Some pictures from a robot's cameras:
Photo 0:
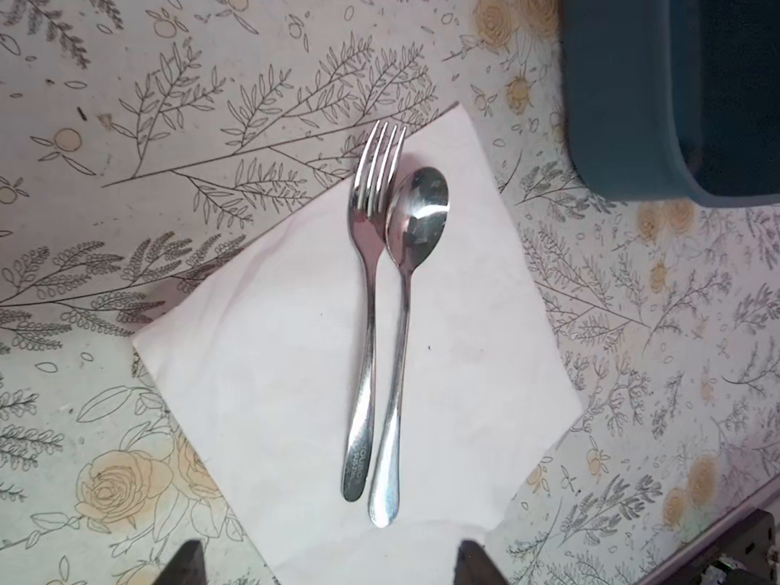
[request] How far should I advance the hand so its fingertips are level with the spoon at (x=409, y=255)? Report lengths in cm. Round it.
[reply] 16 cm
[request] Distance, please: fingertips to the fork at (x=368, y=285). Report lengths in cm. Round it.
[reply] 15 cm
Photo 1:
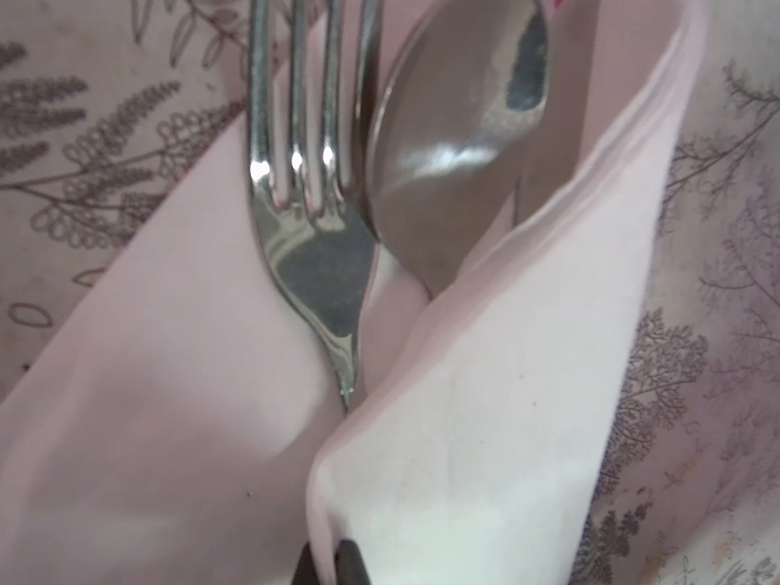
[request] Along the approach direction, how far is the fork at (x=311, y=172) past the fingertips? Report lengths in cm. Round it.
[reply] 2 cm
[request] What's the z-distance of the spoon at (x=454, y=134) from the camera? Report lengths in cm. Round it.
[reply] 8 cm
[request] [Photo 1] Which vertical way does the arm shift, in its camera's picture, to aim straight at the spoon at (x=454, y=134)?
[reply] up
